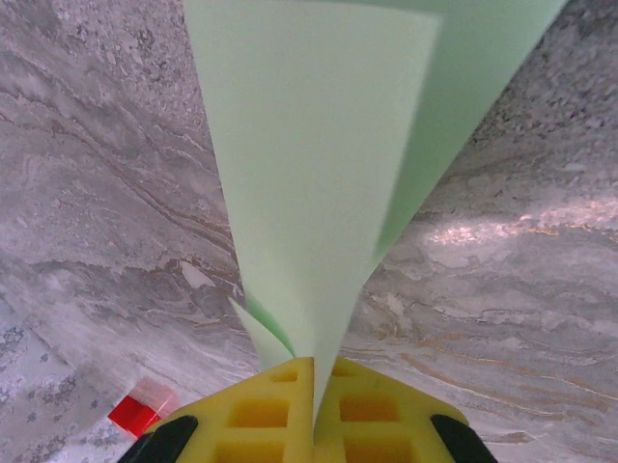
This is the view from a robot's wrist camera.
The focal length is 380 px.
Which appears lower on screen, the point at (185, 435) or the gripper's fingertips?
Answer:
the point at (185, 435)
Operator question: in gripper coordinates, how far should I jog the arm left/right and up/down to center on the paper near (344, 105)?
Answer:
right 0.7 cm, up 6.1 cm
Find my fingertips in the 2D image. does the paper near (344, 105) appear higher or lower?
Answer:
higher
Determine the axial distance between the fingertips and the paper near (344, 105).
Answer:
2.2 cm
